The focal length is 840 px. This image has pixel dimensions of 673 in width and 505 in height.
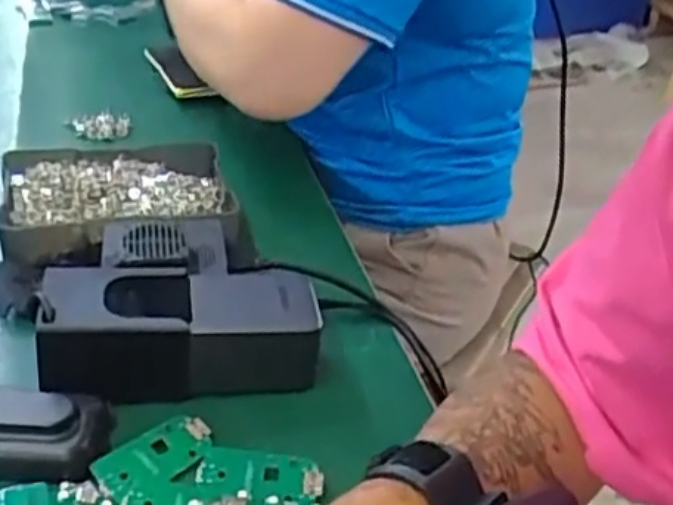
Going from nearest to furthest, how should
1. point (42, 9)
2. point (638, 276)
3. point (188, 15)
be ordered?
point (638, 276), point (188, 15), point (42, 9)

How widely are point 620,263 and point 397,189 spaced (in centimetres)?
43.1

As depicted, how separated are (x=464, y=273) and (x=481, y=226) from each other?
0.165 ft

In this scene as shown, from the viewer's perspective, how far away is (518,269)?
104.2cm

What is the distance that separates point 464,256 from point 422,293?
0.055 metres

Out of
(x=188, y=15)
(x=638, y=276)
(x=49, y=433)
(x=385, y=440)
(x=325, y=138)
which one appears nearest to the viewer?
(x=638, y=276)

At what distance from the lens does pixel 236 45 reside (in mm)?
638

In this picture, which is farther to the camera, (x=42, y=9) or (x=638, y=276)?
(x=42, y=9)

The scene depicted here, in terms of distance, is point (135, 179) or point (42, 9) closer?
point (135, 179)

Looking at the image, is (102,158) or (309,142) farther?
(309,142)

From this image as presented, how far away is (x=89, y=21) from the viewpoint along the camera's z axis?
1031mm

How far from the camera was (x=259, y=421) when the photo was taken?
18.45 inches

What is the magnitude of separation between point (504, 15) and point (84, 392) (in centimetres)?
50.3

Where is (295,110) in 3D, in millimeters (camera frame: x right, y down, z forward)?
(-33, -116, 680)

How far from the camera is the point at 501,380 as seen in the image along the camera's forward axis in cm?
41.8

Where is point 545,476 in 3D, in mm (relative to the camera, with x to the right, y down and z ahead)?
(94, 101, 379)

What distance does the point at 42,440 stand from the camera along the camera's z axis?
1.371 ft

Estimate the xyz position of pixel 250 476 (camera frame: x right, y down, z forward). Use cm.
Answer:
(-4.5, 11.6, 43.2)

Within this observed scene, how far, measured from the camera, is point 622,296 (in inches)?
14.27

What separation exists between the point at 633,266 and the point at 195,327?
22.8cm

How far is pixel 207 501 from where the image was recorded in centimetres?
40.9

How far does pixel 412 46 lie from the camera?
711 millimetres

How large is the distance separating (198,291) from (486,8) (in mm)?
406
